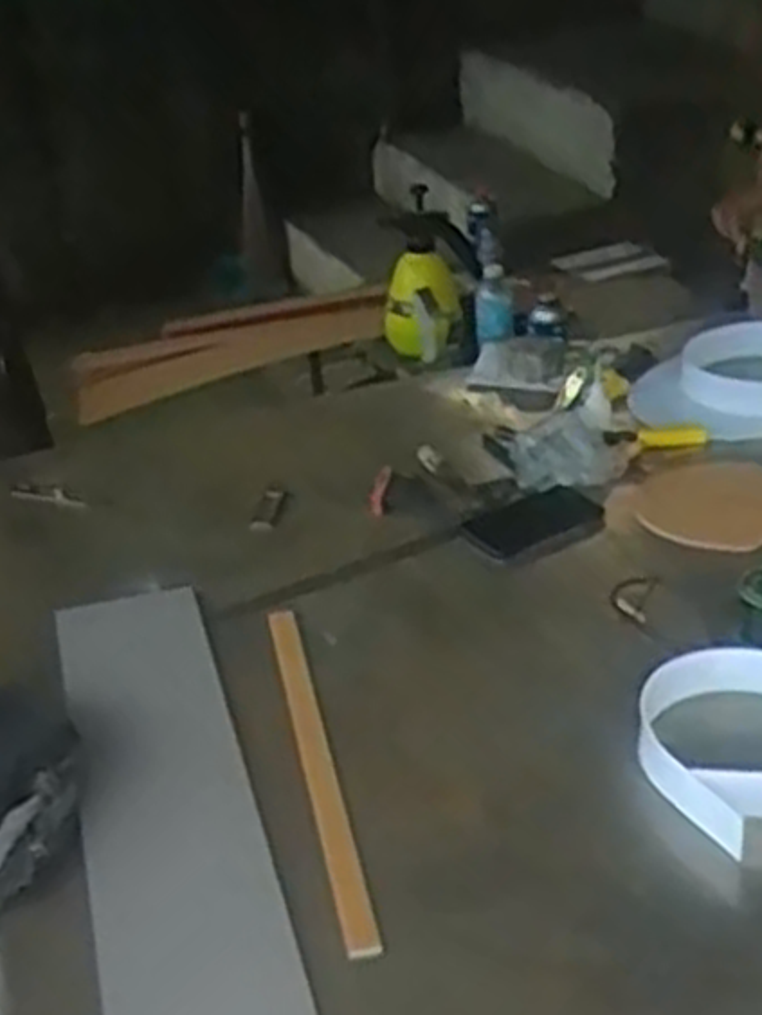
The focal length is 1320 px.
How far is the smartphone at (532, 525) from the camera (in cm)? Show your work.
Edges: (472, 545), (598, 503)
Actual size across the view ≈ 15.4 cm
Size in the image = sqrt((598 - 472)^2 + (545 - 503)^2) = 133 px
Depth = focal length * actual size / size in the image = 1320 * 15.4 / 133 = 152.8 cm
